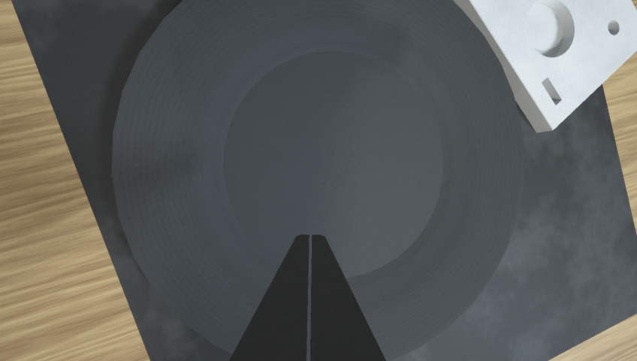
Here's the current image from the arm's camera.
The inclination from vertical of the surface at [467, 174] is 72 degrees.
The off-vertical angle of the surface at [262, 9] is 79 degrees.
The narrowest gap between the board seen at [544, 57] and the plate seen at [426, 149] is 10 millimetres.
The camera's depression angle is 79 degrees.
